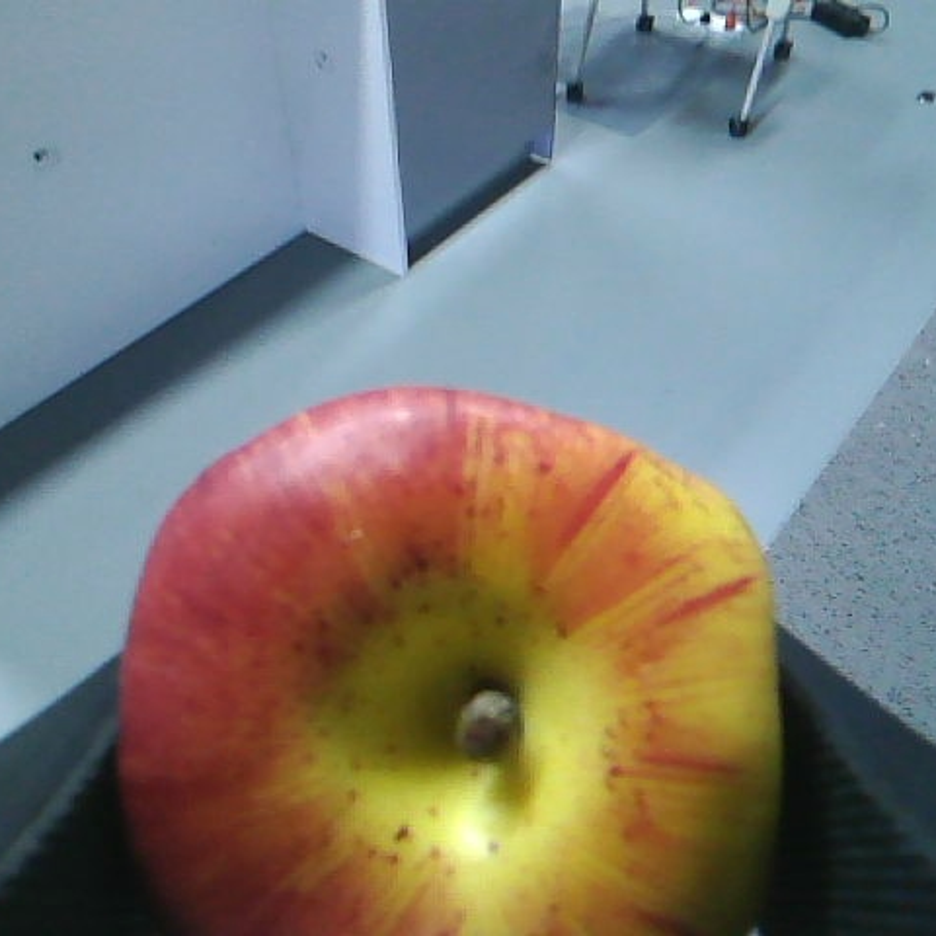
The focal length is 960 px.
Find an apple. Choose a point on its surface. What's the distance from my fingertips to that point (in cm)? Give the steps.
Where the fingertips would meet: pixel (476, 679), depth ≈ 12.0 cm
Apple: pixel (439, 683), depth ≈ 7.4 cm
Ahead = object depth - fingertip depth = 7.4 - 12.0 = -4.6 cm
Right of the fingertips ≈ -0.3 cm
Down from the fingertips ≈ -1.1 cm
Straight-line distance = √(ahead² + right² + down²) = √((-4.6)² + (-0.3)² + (-1.1)²) = 4.7 cm
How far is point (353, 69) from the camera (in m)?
1.96
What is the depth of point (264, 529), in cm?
9.1
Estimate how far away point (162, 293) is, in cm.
209.4
